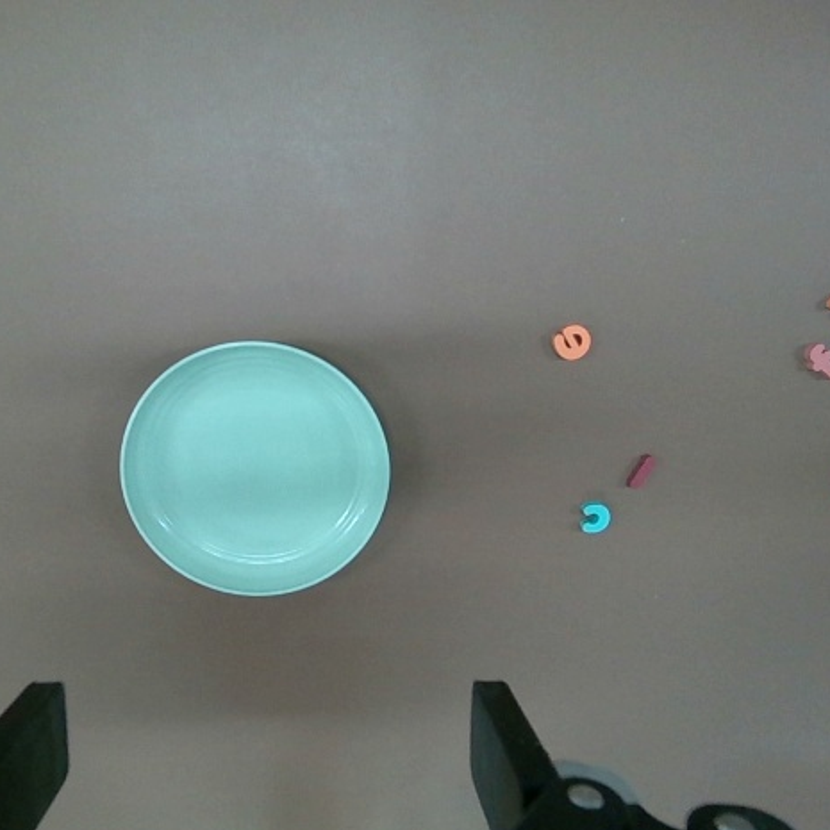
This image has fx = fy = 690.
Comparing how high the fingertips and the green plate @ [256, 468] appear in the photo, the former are lower.
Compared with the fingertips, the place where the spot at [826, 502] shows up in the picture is higher.
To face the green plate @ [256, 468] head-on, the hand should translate 0.035 m to the left and 0.005 m up.
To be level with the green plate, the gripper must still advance 0.368 m.
